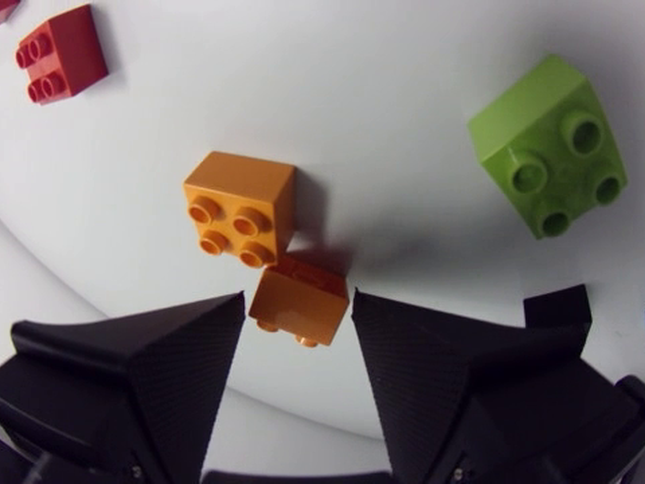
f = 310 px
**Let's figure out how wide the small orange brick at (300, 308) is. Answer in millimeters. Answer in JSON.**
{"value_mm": 38}

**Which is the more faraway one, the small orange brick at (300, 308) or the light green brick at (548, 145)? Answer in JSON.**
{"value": "small orange brick"}

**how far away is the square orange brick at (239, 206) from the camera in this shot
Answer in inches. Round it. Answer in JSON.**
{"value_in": 4}

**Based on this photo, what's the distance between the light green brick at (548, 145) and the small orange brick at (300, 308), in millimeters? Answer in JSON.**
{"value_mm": 106}

